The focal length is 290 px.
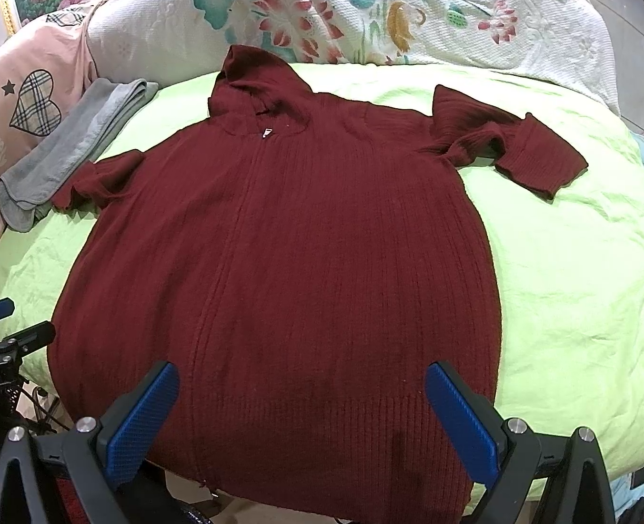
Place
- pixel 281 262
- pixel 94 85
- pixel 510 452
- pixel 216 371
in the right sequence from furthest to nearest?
pixel 94 85
pixel 281 262
pixel 216 371
pixel 510 452

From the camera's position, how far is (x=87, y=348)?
0.21 metres

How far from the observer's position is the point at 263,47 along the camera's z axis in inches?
21.13

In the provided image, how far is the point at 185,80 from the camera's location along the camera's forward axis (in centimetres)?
60.0

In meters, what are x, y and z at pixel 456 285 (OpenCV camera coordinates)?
(0.091, 0.015, 0.185)

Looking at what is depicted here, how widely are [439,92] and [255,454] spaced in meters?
0.44

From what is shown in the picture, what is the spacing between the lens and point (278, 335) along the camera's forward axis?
0.19 meters

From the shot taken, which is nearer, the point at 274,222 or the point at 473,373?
the point at 473,373

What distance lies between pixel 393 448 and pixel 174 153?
471mm

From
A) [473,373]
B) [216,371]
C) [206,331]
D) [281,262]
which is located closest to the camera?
[473,373]

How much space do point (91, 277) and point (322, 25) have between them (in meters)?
0.63

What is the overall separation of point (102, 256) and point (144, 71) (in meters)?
0.63

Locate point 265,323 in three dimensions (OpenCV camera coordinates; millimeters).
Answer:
(-39, 42, 199)

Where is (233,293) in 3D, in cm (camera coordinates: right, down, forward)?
(-7.1, 2.5, 22.9)

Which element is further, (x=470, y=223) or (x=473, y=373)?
(x=470, y=223)

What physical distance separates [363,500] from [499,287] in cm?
18.6

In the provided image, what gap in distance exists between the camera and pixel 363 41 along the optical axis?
0.50m

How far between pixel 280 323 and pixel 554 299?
0.23 meters

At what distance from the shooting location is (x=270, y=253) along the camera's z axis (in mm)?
253

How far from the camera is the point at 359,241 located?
23.1cm

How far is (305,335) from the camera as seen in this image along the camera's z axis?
0.609ft

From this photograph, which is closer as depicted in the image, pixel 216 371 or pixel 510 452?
pixel 510 452

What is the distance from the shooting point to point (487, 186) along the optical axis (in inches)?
10.93
